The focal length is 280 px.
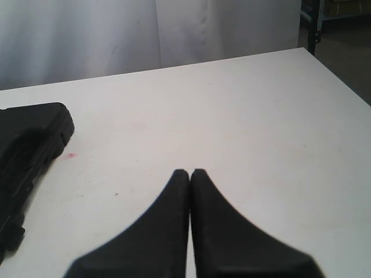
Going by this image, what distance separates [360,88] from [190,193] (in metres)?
1.993

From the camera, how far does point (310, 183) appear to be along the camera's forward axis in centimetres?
34.4

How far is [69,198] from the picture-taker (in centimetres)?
37.2

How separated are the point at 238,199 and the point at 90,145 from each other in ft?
0.832

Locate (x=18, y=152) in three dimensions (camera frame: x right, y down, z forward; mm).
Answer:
(-234, 36, 406)

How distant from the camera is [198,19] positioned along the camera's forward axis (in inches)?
29.73

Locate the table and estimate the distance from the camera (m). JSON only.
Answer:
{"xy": [243, 115], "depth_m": 0.476}

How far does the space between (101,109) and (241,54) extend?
17.66 inches

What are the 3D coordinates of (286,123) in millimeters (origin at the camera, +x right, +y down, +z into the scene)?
(158, -7, 446)

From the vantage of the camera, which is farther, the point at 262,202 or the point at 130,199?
the point at 130,199

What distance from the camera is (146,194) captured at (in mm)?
362

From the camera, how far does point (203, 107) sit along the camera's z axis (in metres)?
0.516

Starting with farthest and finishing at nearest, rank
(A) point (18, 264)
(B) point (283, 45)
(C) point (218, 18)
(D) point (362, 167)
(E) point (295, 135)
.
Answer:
(B) point (283, 45)
(C) point (218, 18)
(E) point (295, 135)
(D) point (362, 167)
(A) point (18, 264)

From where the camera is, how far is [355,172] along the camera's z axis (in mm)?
350

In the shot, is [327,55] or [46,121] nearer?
[46,121]

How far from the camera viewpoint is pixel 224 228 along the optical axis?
0.072 m

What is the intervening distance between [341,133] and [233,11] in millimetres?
473

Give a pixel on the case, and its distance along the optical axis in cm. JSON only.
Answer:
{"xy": [28, 145], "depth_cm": 42.0}

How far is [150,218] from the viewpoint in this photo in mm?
78
